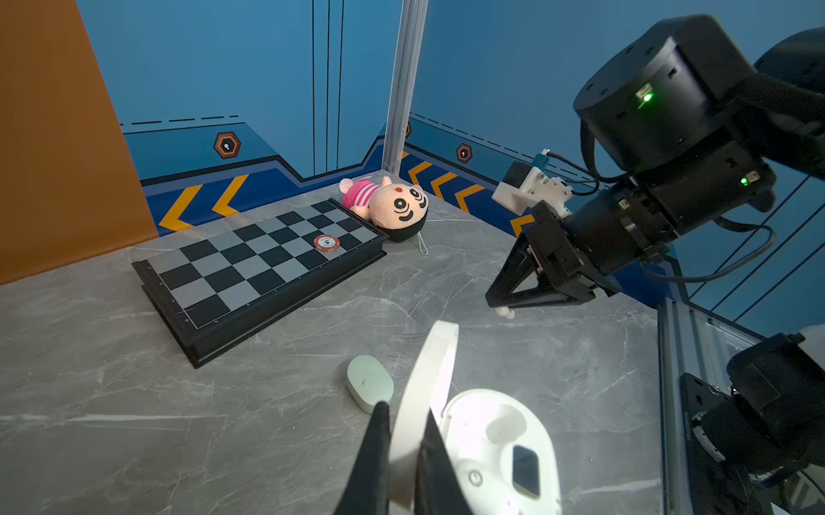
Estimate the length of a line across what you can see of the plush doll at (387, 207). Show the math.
True size ≈ 17.0 cm
Edges: (344, 194), (425, 219)
Size in pixels = √((425 - 344)² + (219 - 194)²) = 85 px
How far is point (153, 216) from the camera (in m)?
0.472
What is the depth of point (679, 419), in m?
0.372
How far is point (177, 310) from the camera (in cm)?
32.3
